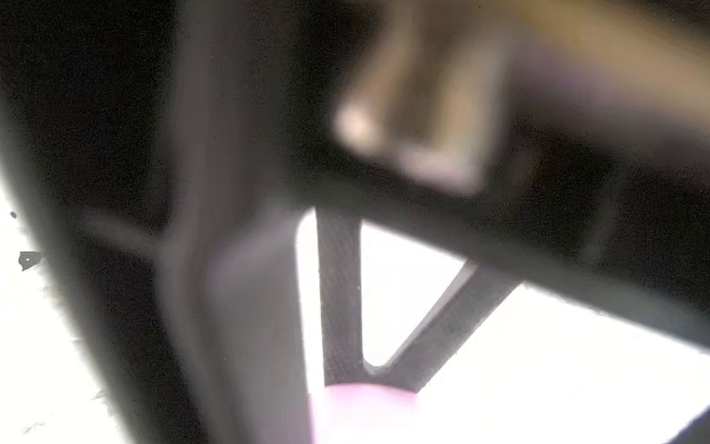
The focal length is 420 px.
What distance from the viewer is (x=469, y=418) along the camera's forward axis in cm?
30.8

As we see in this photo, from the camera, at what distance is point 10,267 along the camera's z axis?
51.5 centimetres

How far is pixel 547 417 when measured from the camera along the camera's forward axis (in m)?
0.305

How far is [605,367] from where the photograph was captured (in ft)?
1.120

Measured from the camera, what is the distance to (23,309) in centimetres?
44.5

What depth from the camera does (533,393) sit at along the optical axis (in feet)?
1.062

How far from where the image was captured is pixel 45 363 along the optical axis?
38.0 centimetres

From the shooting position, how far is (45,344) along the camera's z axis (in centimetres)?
40.1
